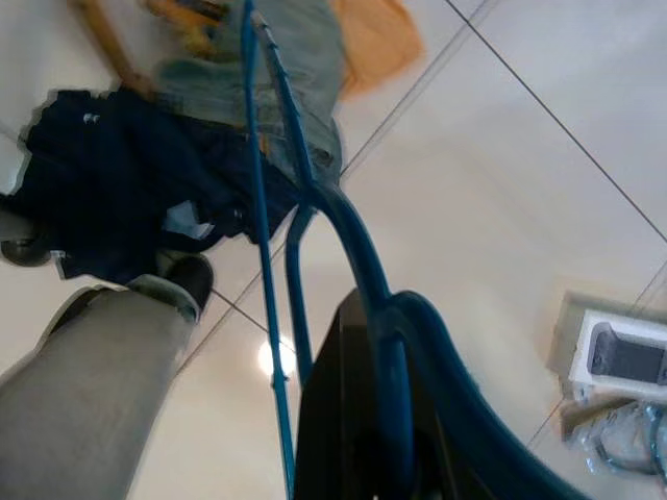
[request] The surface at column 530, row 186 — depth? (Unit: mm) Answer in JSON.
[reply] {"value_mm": 686}
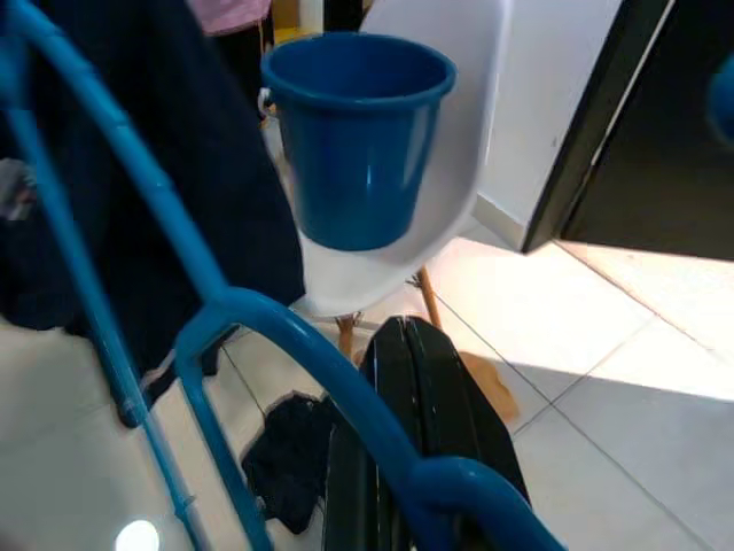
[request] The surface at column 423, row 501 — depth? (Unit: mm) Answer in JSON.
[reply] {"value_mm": 65}
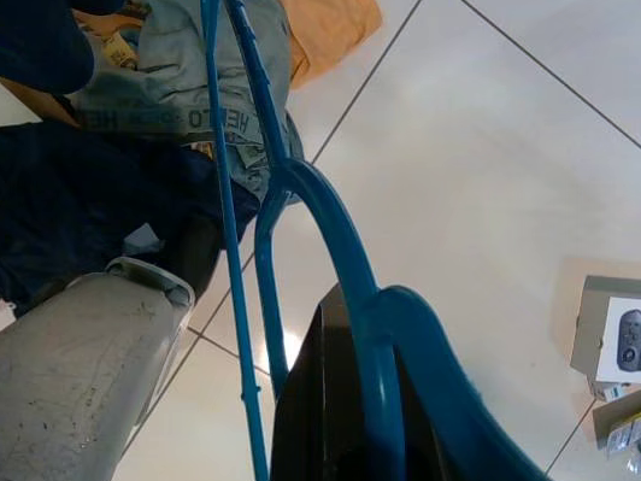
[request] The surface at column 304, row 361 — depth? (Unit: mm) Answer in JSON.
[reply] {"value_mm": 77}
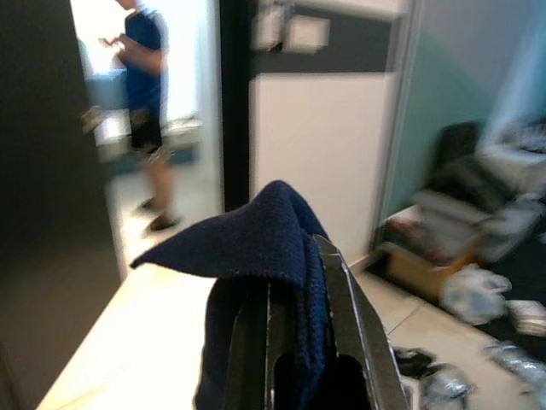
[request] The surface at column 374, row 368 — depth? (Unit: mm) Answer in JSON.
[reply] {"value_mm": 63}
